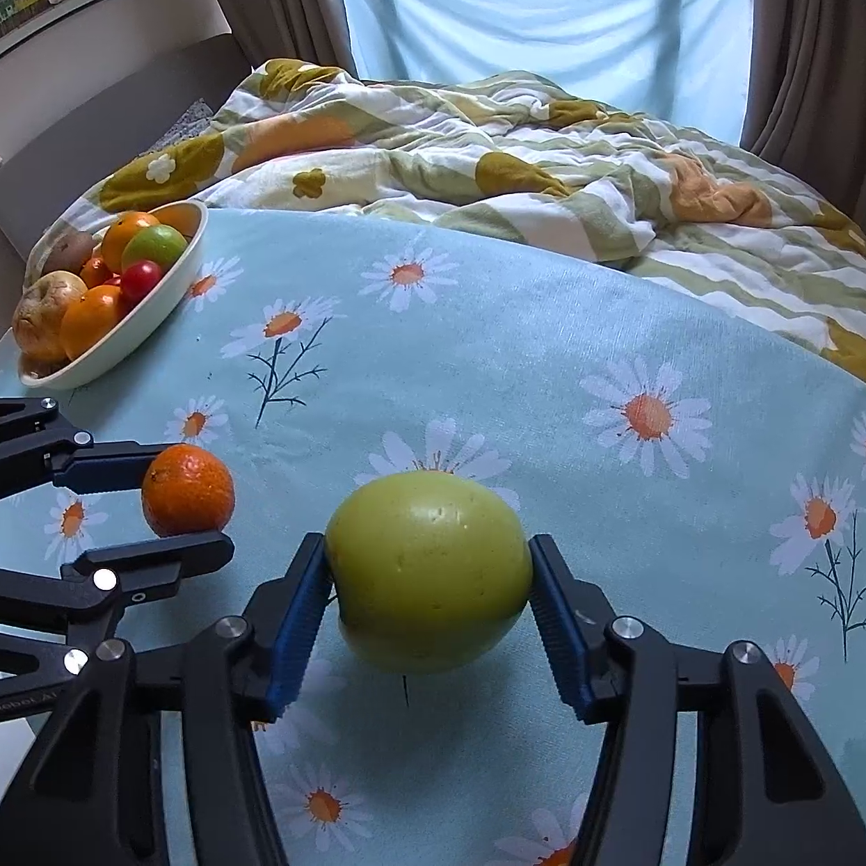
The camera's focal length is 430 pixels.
**In the camera's frame, with x right, y up, z backward, what is the (x, y, z) position of the green apple in meters?**
0.001, -0.031, -0.087

